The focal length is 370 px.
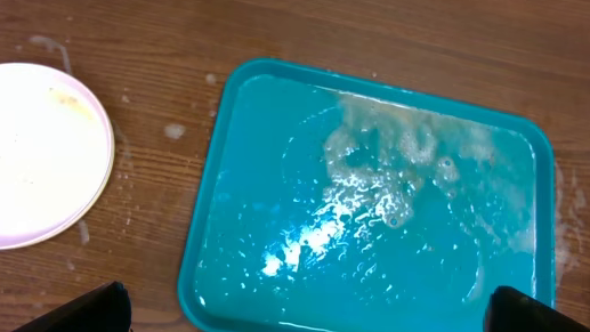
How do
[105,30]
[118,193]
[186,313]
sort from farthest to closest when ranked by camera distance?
[105,30]
[118,193]
[186,313]

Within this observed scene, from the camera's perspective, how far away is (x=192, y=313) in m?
0.362

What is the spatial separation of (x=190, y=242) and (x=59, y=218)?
128 mm

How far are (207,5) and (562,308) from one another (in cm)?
56.8

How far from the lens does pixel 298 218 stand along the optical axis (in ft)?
1.345

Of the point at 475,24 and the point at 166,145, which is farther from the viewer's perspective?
the point at 475,24

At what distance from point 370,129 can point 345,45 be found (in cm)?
11.8

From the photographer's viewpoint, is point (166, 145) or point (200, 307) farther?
point (166, 145)

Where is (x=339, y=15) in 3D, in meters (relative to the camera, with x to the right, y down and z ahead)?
(0.059, -0.198, 0.486)

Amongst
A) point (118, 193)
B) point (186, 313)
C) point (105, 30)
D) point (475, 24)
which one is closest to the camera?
point (186, 313)

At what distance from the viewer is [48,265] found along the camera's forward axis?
1.220 ft

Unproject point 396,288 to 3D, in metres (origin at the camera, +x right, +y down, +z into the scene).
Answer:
(0.113, 0.136, 0.405)

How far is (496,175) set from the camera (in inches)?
17.81

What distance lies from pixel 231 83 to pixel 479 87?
32.5 centimetres

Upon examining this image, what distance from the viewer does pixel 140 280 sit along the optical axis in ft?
1.242

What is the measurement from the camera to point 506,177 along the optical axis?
1.487 feet

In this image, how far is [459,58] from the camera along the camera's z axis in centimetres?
49.3

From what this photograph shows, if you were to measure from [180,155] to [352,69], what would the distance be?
0.767ft

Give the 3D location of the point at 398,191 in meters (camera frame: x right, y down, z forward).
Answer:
(0.122, 0.030, 0.432)

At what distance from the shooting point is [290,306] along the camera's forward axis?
1.268ft

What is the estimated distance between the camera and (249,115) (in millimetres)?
432

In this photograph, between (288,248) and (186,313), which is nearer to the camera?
(186,313)

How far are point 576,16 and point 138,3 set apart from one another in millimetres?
618
